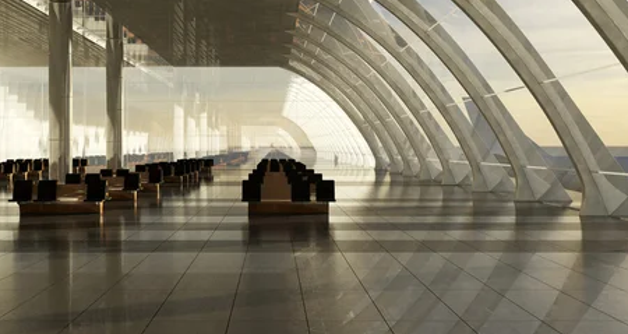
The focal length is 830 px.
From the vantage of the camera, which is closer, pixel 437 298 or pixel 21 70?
pixel 437 298

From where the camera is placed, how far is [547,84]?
1829 centimetres

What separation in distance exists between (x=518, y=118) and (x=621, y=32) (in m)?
31.2

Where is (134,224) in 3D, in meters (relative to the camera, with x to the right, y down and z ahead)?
(-3.27, 1.05, 15.09)

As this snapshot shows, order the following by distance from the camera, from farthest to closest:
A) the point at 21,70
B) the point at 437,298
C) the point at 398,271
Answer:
1. the point at 21,70
2. the point at 398,271
3. the point at 437,298

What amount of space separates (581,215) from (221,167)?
34.3 m

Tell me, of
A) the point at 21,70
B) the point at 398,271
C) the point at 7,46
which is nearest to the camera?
the point at 398,271

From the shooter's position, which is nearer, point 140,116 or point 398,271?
point 398,271

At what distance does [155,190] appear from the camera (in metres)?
24.3

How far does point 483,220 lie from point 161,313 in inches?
415

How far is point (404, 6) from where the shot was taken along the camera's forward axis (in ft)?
68.6

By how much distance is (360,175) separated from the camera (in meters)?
40.9

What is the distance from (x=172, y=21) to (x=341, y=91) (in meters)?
18.8

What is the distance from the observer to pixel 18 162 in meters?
35.8

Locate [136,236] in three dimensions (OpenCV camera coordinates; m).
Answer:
(-2.79, 1.09, 12.94)

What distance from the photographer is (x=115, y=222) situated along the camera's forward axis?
15.3m

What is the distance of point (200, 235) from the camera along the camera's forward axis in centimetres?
1325

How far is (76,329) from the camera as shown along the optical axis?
20.9 ft

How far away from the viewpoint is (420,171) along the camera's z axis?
3641 centimetres

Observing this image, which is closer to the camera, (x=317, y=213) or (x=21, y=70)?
(x=317, y=213)

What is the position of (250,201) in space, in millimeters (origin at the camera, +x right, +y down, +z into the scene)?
(-1279, 702, 16729)

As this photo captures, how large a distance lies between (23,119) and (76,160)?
10.3 metres

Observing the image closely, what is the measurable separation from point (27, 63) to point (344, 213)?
31844 mm
